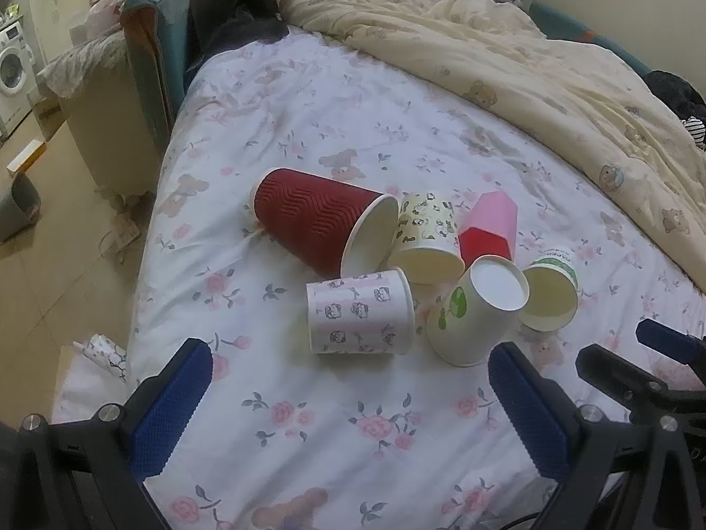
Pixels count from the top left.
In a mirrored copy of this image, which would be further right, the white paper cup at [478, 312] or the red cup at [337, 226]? the red cup
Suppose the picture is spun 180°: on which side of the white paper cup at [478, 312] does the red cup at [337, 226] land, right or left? right
